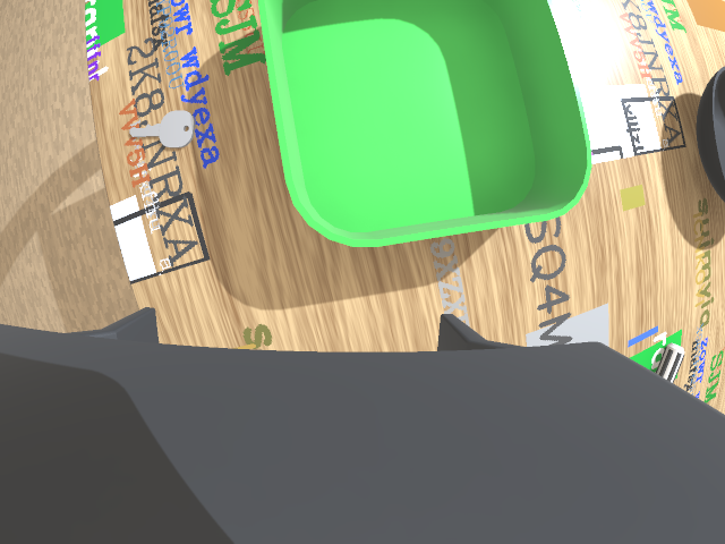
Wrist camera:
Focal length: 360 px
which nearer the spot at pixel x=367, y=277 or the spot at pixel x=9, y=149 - the spot at pixel x=367, y=277
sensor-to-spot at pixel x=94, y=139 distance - 73.2 cm
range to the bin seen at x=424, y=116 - 20.3 cm
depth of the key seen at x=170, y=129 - 19.5 cm
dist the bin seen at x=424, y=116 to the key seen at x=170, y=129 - 15.8 cm
